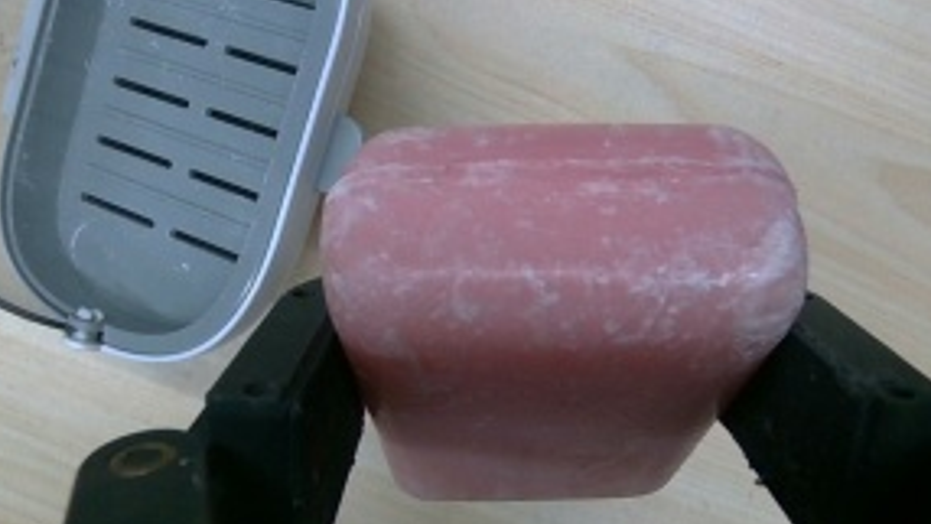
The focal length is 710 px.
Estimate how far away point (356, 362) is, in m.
0.084
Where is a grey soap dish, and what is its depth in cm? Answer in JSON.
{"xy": [157, 69], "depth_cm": 18.6}
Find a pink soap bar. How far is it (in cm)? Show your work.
Position in the image: (564, 275)
Opposite edges: (330, 312), (795, 312)
Size in the image = 795 - 330 = 465 px
Real size ≈ 5.1 cm
Distance from the camera = focal length * real size / size in the image = 710 * 5.1 / 465 = 7.8 cm
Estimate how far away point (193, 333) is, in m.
0.169
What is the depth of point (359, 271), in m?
0.076
